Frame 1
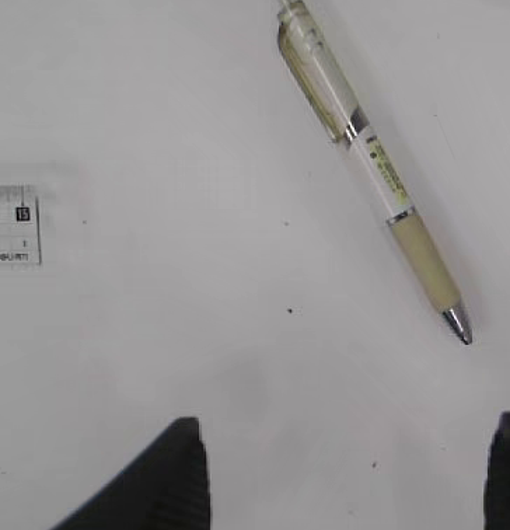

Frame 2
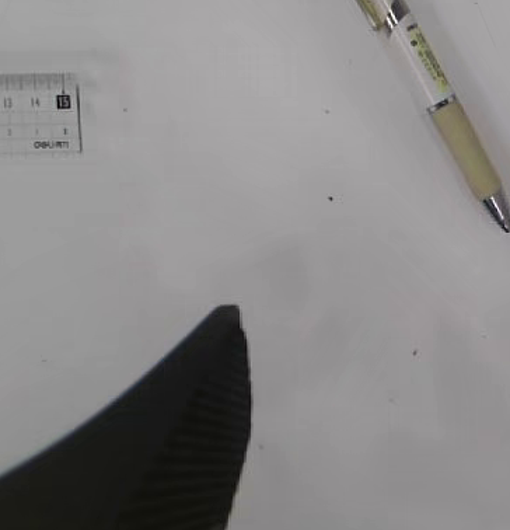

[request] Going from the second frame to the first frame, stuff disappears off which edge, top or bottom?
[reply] Bottom
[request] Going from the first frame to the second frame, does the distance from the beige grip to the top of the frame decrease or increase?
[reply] Decrease
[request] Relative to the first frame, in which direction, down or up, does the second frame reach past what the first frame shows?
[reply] Down
